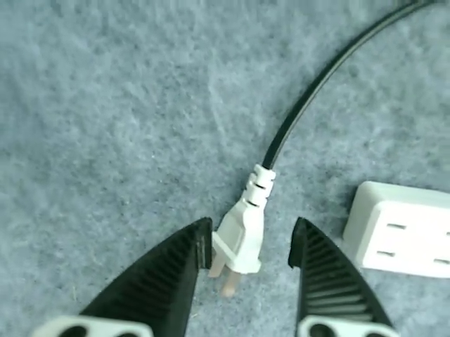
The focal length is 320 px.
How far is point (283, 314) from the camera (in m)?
0.15
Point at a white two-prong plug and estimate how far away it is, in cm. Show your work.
Pixel: (242, 242)
Opposite edges: (218, 226), (263, 233)
Size in the image = sqrt((263 - 218)^2 + (233 - 226)^2) = 46 px
Actual size: about 1.9 cm
Depth = focal length * actual size / size in the image = 320 * 1.9 / 46 = 13.2 cm
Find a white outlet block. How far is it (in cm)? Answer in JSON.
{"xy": [405, 227], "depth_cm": 11.3}
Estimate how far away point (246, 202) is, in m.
0.12
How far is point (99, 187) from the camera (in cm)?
12.9
